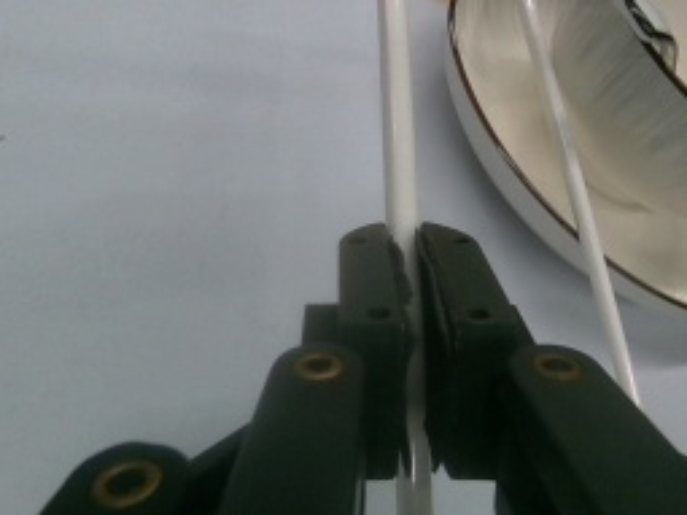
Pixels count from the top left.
Prompt: Guess how far pixel (x=71, y=403) is from the lens. Round it.
Response: 13cm

Prompt: What is the depth value of pixel (x=650, y=314)? Round it.
Response: 23cm

Prompt: What distance separates pixel (x=308, y=52) from the camera? Round it.
Response: 22cm

